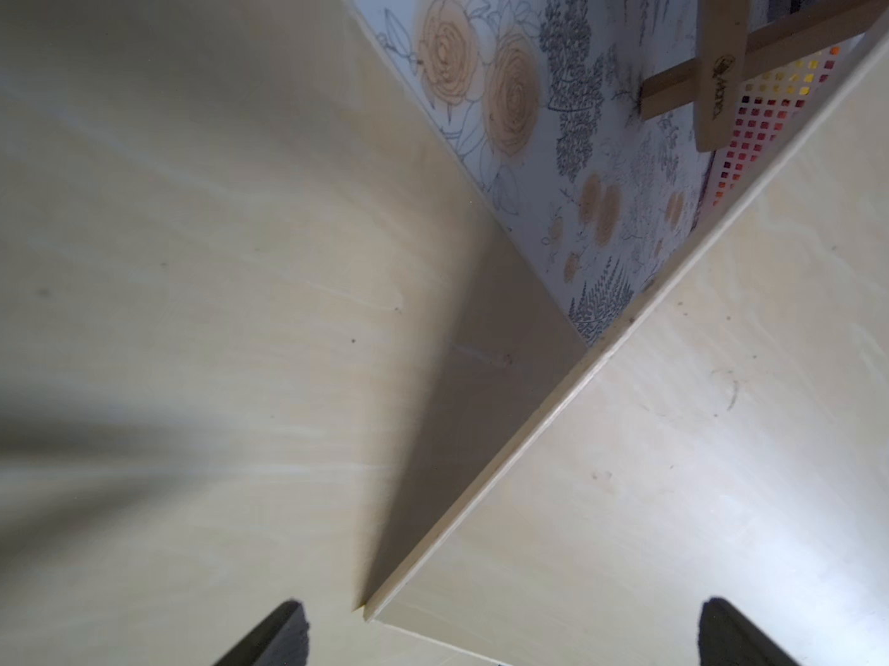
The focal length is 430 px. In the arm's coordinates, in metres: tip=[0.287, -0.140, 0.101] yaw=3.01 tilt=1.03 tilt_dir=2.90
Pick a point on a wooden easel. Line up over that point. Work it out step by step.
Wooden easel: at (742, 53)
Where the gripper would land: (293, 487)
Error right in the picture ~ 0.256 m
Error up in the picture ~ 0.109 m
Picture right, in the arm's axes = (cos(yaw), sin(yaw)) = (cos(3.01), sin(3.01)) = (-0.991, 0.131)
Picture up, in the arm's axes = (-sin(yaw), cos(yaw)) = (-0.131, -0.991)
Move = error right * picture right + error up * picture up = 0.256 * (-0.991, 0.131) + 0.109 * (-0.131, -0.991) = (-0.268, -0.074) m
New position = tip + move = (0.287, -0.140) + (-0.268, -0.074) = (0.019, -0.214) m
Length of the move = sqrt((-0.268)**2 + (-0.074)**2) = 0.278 m
Lined up already (within 0.02 m)? 0.278 >= 0.02, so no
